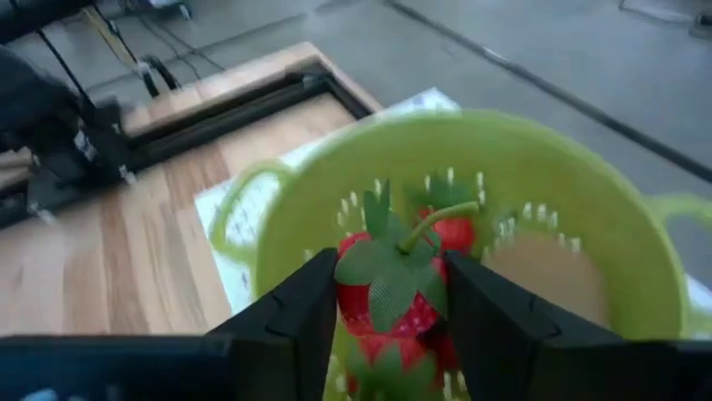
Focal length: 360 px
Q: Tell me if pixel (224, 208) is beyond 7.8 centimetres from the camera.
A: yes
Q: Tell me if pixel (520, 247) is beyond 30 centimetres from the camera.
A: no
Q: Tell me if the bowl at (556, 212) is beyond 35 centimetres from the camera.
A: no
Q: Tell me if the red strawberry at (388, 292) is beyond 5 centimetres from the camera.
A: yes
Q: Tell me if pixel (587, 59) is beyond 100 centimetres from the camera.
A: yes
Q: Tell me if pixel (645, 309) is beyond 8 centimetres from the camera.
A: yes
